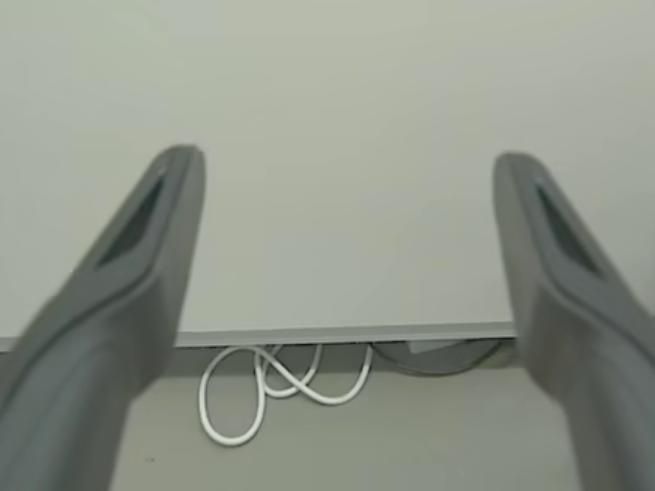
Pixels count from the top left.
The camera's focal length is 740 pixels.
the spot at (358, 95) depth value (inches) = 27
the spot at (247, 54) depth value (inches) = 27
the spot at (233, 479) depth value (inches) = 31
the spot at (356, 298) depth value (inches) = 32
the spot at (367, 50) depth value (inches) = 26
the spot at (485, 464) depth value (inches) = 30
